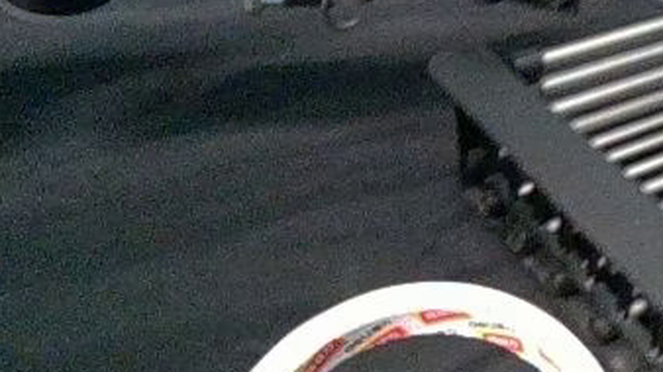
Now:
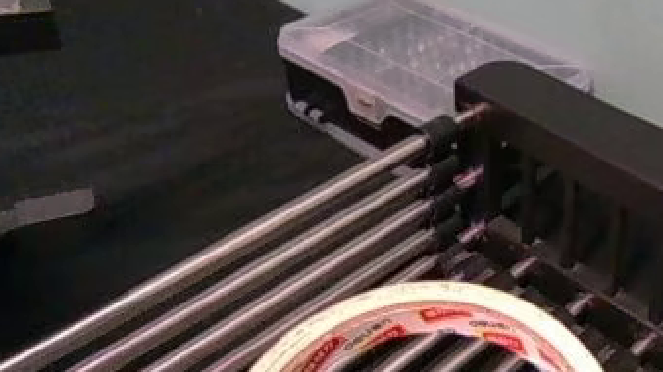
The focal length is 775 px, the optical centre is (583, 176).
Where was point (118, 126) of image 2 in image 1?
out of view
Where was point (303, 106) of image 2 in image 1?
out of view
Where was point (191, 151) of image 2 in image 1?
[587, 8]
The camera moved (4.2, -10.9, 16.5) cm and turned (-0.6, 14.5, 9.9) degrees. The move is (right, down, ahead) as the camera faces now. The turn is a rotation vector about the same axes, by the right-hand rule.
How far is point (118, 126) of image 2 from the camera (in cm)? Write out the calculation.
Same point in image 1: out of view, so can't triangulate
Depth by eye ~ 43.5 cm
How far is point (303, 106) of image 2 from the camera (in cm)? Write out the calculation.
Same point in image 1: out of view, so can't triangulate
Depth by eye ~ 43.6 cm
